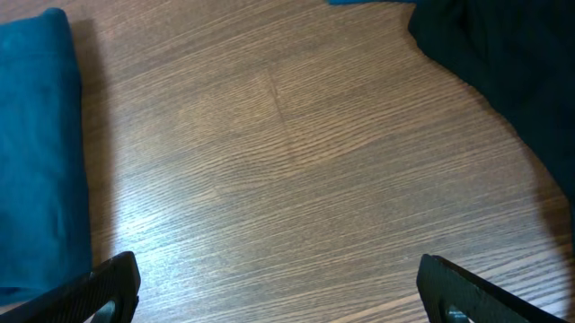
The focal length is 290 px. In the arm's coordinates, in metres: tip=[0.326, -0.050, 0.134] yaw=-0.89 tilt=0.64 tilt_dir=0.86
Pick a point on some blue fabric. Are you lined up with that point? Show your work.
Blue fabric: at (45, 219)
Going straight down, the gripper lands at: (308, 238)
Offset right in the picture: about -0.222 m
Offset up in the picture: about 0.013 m
Picture right, in the arm's axes = (cos(yaw), sin(yaw)) = (cos(-0.89), sin(-0.89)) = (0.629, -0.777)
Picture up, in the arm's axes = (-sin(yaw), cos(yaw)) = (0.777, 0.629)
Move = offset right * picture right + offset up * picture up = -0.222 * (0.629, -0.777) + 0.013 * (0.777, 0.629) = (-0.130, 0.181) m
New position = tip + move = (0.326, -0.050) + (-0.130, 0.181) = (0.196, 0.131) m
Distance to move = sqrt((-0.130)^2 + 0.181^2) = 0.223 m
Lined up (within 0.02 m)? 0.223 >= 0.02, so no
